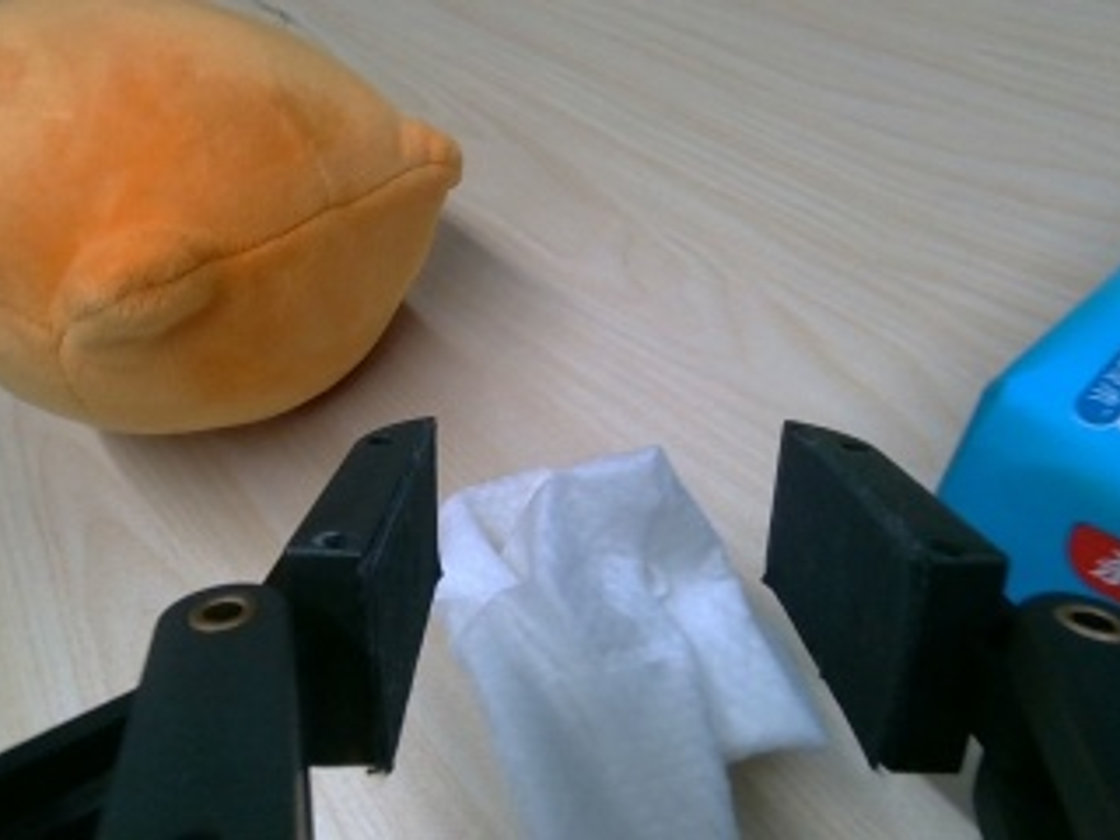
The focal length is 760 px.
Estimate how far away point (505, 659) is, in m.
0.128
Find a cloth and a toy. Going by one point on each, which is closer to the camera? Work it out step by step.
Cloth: pixel (638, 687), depth ~ 12.3 cm
Toy: pixel (152, 194), depth ~ 15.5 cm
Depths: 12.3 < 15.5
Closer: cloth
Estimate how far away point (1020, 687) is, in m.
0.062
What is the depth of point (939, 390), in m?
0.198
